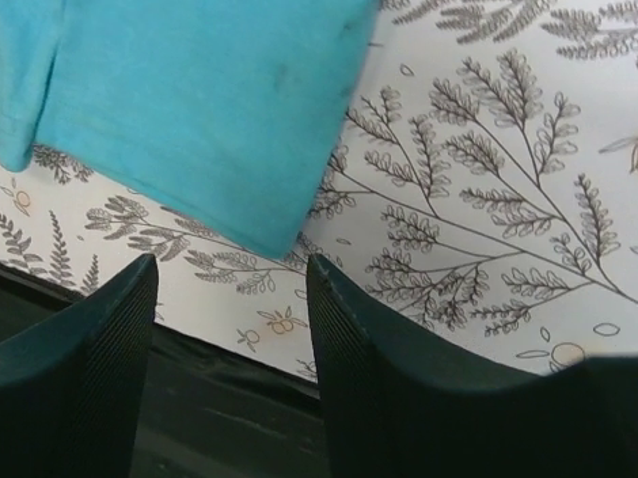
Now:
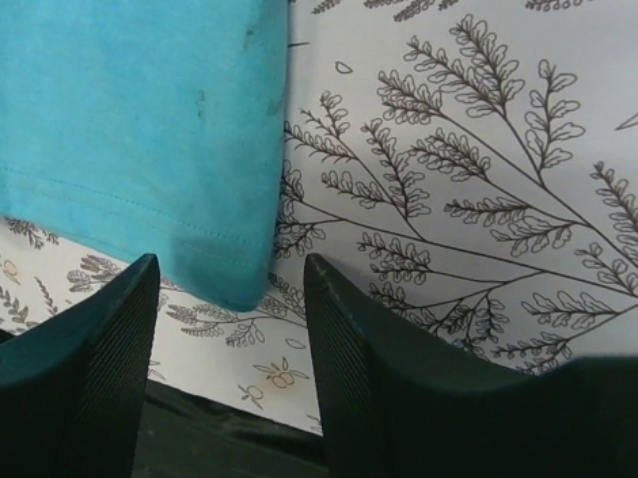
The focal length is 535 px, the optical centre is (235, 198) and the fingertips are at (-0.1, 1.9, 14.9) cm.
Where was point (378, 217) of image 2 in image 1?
[404, 194]
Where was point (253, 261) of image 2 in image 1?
[290, 217]
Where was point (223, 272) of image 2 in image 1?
[260, 223]
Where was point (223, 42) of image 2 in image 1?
[318, 30]
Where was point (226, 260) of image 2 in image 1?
[265, 213]
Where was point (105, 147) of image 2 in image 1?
[173, 98]
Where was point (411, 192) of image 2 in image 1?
[437, 177]
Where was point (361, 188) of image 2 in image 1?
[396, 168]
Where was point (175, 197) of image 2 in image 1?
[234, 153]
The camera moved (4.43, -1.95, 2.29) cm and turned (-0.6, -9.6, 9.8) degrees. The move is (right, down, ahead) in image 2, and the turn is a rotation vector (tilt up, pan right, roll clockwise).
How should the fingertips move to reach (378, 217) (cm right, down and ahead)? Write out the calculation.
In image 1: (404, 194)
Lens distortion: small
With the camera's turn undone = (404, 194) rotated by (0.6, 9.6, -9.8) degrees = (505, 149)
Parallax in x = 505 − 378 = 127 px
Pixels from centre = 505 − 235 = 270 px
Depth = (focal length × move right − pixels from centre × move ahead) / parallax = (535 × 4.43 − 270 × 2.29) / 127 = (2370.05 − 618.3) / 127 = 1751.75 / 127 = 13.8 cm
Right of the camera = (x − centre x) × depth / focal length = (378 − 235) × 13.8 / 535 = 3.7 cm
Down from the camera = (y − centre y) × depth / focal length = (217 − 198) × 13.8 / 535 = 0.5 cm
Offset = (right, down, depth) − fingertips = (3.7, 0.5, 13.8) − (-0.1, 1.9, 14.9) = (3.8, -1.4, -1.1) cm
Between the fingers? maybe
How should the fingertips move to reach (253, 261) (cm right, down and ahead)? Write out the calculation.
In image 1: (290, 217)
Lens distortion: small
With the camera's turn undone = (290, 217) rotated by (0.6, 9.6, -9.8) degrees = (385, 194)
Parallax in x = 385 − 253 = 132 px
Pixels from centre = 385 − 235 = 150 px
Depth = (focal length × move right − pixels from centre × move ahead) / parallax = (535 × 4.43 − 150 × 2.29) / 132 = (2370.05 − 343.5) / 132 = 2026.55 / 132 = 15.4 cm
Right of the camera = (x − centre x) × depth / focal length = (253 − 235) × 15.4 / 535 = 0.5 cm
Down from the camera = (y − centre y) × depth / focal length = (261 − 198) × 15.4 / 535 = 1.8 cm
Offset = (right, down, depth) − fingertips = (0.5, 1.8, 15.4) − (-0.1, 1.9, 14.9) = (0.6, -0.1, 0.5) cm
Between the fingers? yes
